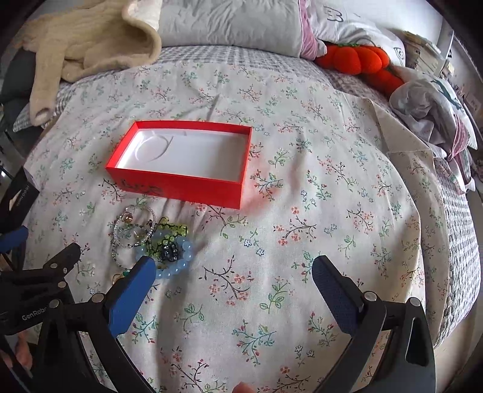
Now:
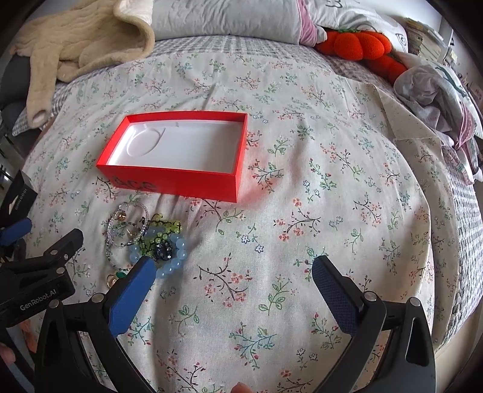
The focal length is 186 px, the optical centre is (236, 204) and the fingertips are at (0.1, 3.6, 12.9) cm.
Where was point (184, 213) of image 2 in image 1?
[190, 217]
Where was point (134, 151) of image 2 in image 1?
[143, 157]
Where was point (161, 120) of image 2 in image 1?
[169, 128]
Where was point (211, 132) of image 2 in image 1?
[217, 143]
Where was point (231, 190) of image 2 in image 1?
[235, 197]
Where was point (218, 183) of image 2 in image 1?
[223, 190]
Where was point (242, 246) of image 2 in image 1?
[244, 250]
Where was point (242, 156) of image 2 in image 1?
[245, 166]
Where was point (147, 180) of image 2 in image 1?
[154, 185]
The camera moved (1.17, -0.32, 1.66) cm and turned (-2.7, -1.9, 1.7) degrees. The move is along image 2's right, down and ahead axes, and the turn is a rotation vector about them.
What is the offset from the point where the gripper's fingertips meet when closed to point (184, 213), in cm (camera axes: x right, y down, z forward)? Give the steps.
In image 1: (190, 217)
Lens distortion: small
With the camera's turn undone = (190, 217) rotated by (2.7, 1.9, -1.7) degrees = (197, 209)
Parallax in x = 197 - 184 = 13 px
Pixels from centre = 197 - 236 = -39 px
Depth = (focal length * move right - pixels from centre * move ahead) / parallax = (186 * 1.17 - (-39) * 1.66) / 13 = (217.62 - (-64.74)) / 13 = 282.36 / 13 = 21.7 cm
Right of the camera = (x - centre x) * depth / focal length = (184 - 236) * 21.7 / 186 = -6.1 cm
Down from the camera = (y - centre y) * depth / focal length = (213 - 204) * 21.7 / 186 = 1.0 cm
From the fingertips = (right, down, depth) - fingertips = (-6.1, 1.0, 21.7) - (0.1, 3.6, 12.9) = (-6.2, -2.6, 8.8) cm
Would the fingertips close on that exact spot? no
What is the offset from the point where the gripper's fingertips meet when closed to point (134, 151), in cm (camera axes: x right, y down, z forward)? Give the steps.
In image 1: (143, 157)
Lens distortion: too large to triangulate
Estimated depth: about 21.5 cm
Right of the camera: about -13.6 cm
Down from the camera: about -7.0 cm
From the fingertips = (right, down, depth) - fingertips = (-13.6, -7.0, 21.5) - (0.1, 3.6, 12.9) = (-13.7, -10.6, 8.6) cm
Would the fingertips close on that exact spot? no
